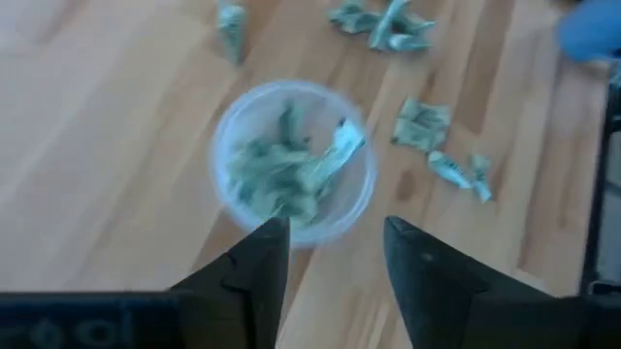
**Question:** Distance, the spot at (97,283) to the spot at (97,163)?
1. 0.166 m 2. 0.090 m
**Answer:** 2

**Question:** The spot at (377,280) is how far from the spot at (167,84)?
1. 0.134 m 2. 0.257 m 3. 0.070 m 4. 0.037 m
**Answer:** 2

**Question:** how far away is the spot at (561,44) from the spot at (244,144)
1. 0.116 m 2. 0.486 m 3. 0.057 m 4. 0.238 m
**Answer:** 2

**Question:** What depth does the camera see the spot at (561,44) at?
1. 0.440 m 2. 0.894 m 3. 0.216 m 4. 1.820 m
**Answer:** 1

